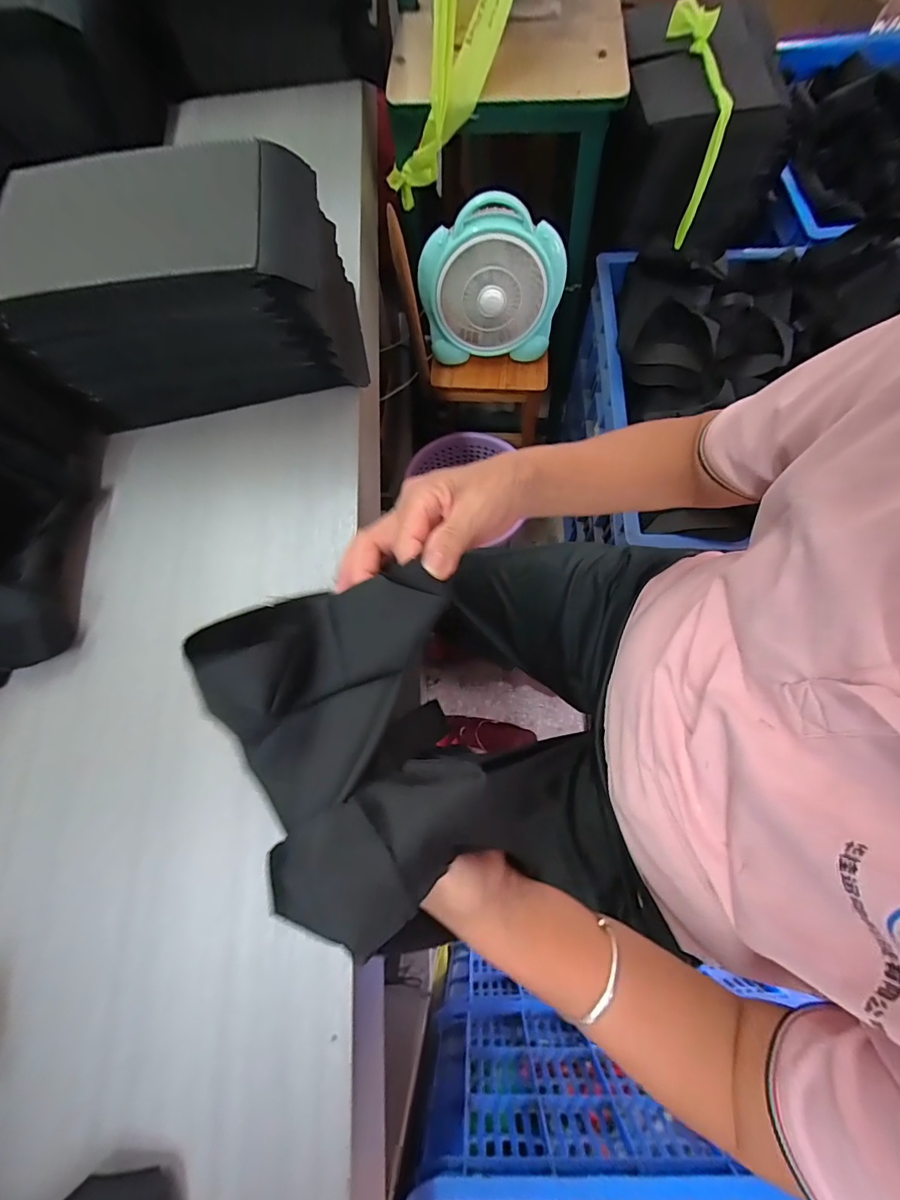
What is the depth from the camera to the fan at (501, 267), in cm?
78.2
